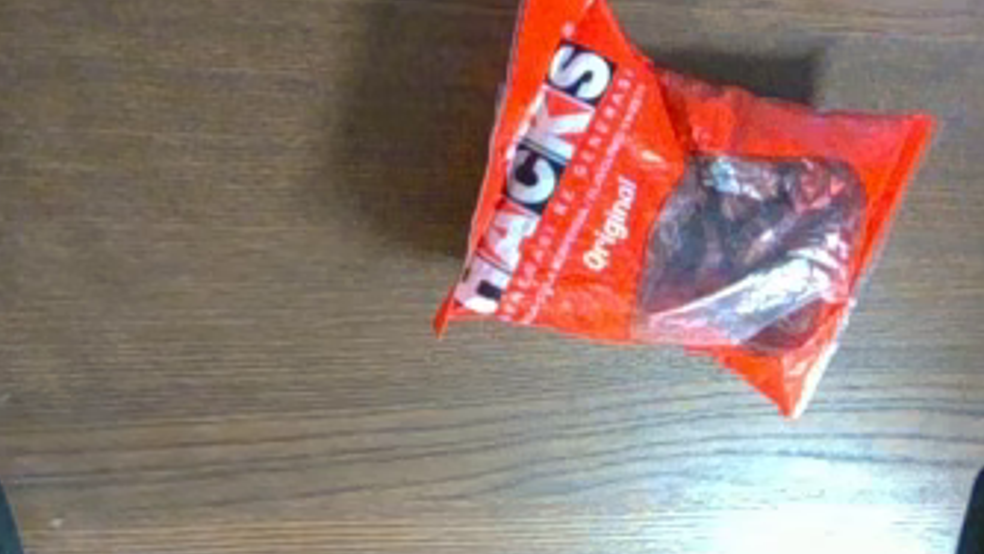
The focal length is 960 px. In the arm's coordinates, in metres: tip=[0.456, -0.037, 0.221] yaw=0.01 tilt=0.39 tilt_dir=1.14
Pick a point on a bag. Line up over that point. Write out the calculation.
Bag: pixel (687, 201)
Spot straight below the gripper: (375, 218)
Offset right in the picture ≈ 0.096 m
Offset up in the picture ≈ 0.009 m
Picture right, in the arm's axes = (cos(yaw), sin(yaw)) = (cos(0.01), sin(0.01)) = (1.000, 0.010)
Picture up, in the arm's axes = (-sin(yaw), cos(yaw)) = (-0.010, 1.000)
Move = offset right × picture right + offset up × picture up = 0.096 × (1.000, 0.010) + 0.009 × (-0.010, 1.000) = (0.096, 0.010) m
New position = tip + move = (0.456, -0.037) + (0.096, 0.010) = (0.552, -0.027) m
Distance to move = √(0.096² + 0.010²) = 0.097 m
Lined up to begin with (within 0.02 m)? 0.097 ≥ 0.02, so no
